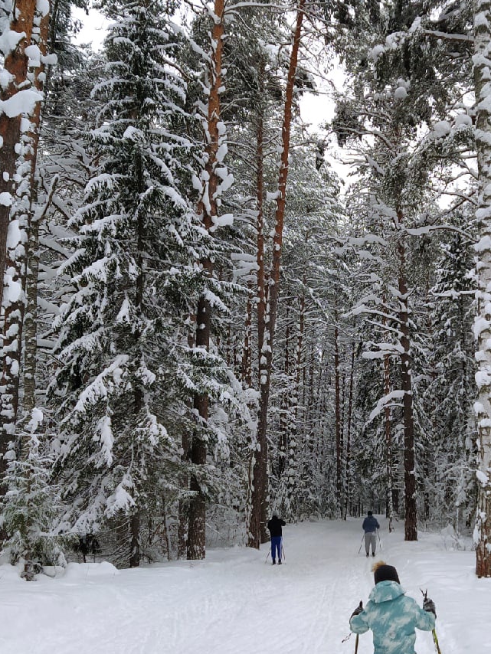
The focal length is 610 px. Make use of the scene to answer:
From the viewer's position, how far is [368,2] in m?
17.8

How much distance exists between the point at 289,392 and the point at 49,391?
1772 cm

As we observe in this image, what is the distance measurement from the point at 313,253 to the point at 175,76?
55.1 ft

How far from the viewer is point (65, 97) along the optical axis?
18.1 meters

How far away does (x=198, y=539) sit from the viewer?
15726 mm

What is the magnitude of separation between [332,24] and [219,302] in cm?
969

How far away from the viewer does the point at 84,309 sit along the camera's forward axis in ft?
46.1

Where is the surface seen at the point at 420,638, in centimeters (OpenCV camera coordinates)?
(211, 376, 695)

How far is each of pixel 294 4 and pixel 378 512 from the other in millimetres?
33517

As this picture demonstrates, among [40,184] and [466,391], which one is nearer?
[40,184]

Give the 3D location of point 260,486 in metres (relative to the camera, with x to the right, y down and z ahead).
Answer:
(0.50, 4.91, 18.49)

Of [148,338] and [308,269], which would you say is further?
[308,269]

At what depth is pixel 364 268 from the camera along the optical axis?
23.7 m

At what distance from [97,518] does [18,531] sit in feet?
10.9

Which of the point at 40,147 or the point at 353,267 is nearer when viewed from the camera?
the point at 40,147

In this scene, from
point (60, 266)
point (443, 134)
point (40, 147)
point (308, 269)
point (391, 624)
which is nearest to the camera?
point (391, 624)

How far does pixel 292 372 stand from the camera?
34477 millimetres

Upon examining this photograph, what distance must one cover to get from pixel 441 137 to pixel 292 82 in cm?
766

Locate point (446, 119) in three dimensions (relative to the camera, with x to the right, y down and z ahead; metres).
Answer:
(4.61, -4.73, 13.80)

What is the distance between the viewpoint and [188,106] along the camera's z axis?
17761 mm

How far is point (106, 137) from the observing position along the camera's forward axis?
14.1 m

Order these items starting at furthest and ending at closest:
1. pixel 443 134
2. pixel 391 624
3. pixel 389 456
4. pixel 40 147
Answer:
1. pixel 389 456
2. pixel 40 147
3. pixel 443 134
4. pixel 391 624

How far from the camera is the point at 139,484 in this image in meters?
13.6
